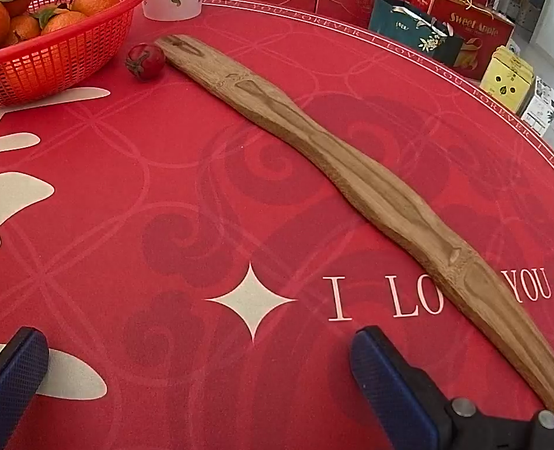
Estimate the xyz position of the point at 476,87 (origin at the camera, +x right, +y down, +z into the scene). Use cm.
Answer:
(19.3, -12.5, 28.2)

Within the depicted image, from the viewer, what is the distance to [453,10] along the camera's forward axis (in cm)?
103.3

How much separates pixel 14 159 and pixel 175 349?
0.128 meters

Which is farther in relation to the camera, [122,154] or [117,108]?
[117,108]

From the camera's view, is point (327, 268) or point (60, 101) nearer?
point (327, 268)

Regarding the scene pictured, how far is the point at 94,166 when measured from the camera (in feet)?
0.485

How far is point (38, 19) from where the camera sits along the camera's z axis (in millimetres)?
170

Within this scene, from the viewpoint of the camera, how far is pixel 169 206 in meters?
0.141

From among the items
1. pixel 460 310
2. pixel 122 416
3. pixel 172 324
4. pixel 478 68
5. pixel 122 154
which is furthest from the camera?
pixel 478 68

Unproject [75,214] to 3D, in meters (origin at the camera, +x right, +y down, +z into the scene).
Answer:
(-0.082, -0.005, 0.131)

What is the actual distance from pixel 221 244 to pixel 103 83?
0.450 ft

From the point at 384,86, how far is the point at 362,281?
16.0 cm

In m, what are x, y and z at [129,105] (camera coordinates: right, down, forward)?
(-0.079, -0.067, 0.178)

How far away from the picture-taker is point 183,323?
11.4 cm

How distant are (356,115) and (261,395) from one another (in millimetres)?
163

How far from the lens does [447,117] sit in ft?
0.753

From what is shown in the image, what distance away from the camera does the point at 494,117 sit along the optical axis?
0.252 metres

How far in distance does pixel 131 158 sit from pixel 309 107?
0.105m

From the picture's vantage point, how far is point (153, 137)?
0.541ft

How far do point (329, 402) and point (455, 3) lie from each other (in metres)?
1.411

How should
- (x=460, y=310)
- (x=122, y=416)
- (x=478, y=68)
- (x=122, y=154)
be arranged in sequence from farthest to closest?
(x=478, y=68) → (x=122, y=154) → (x=460, y=310) → (x=122, y=416)

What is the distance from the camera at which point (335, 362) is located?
11.6 centimetres

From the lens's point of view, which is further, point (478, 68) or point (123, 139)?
point (478, 68)
